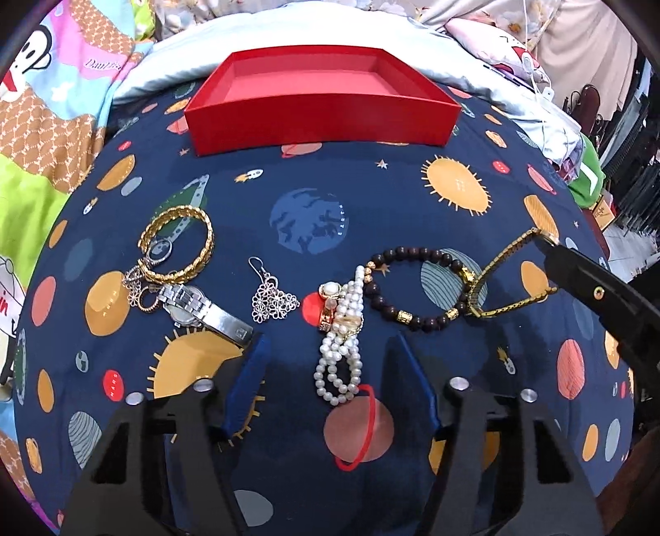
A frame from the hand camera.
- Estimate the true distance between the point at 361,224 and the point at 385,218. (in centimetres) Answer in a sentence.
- My estimate is 1.8 centimetres.
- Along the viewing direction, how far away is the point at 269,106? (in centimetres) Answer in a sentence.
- The point at 269,106 sits about 16.1 centimetres away.
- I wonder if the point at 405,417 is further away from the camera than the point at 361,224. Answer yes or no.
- No
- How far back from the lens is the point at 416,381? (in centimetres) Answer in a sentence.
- I'd estimate 8.3 centimetres.
